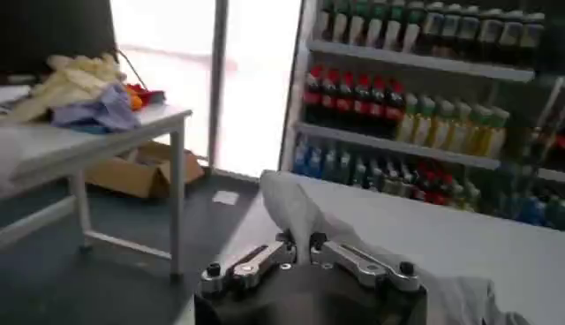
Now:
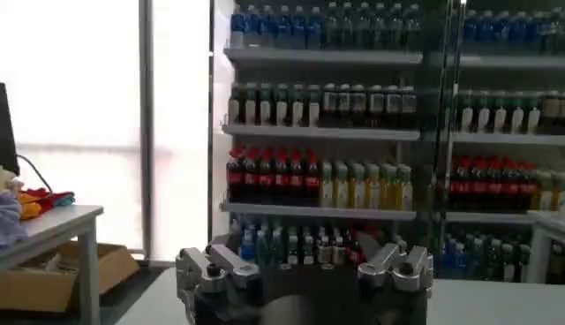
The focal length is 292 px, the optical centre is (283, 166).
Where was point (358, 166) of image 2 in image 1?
[447, 103]
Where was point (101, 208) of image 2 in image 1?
[189, 110]
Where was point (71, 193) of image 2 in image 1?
[162, 93]
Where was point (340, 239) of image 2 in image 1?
[409, 176]
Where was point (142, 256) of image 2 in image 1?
[206, 163]
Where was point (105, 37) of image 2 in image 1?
out of view
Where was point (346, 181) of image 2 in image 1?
[430, 118]
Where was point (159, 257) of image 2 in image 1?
[221, 166]
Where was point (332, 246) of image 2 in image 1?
[399, 182]
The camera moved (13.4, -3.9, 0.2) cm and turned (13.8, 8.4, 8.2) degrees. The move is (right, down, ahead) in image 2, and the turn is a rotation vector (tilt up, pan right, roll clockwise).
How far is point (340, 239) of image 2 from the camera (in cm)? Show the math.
Same point in image 1: (409, 176)
Lens distortion: small
Without the rotation = (409, 176) rotated by (-13.8, -8.4, -8.2) degrees = (369, 231)
Disparity in x = 369 − 340 = 29 px
Pixels from centre = 369 − 283 = 86 px
Depth = (focal length × move right − pixels from centre × move ahead) / disparity = (292 × 13.4 − 86 × 0.2) / 29 = (3912.8 − 17.2) / 29 = 3895.6 / 29 = 134.3 cm
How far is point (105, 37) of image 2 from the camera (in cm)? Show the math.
Same point in image 1: out of view, so can't triangulate
Depth by eye ≈ 190.4 cm
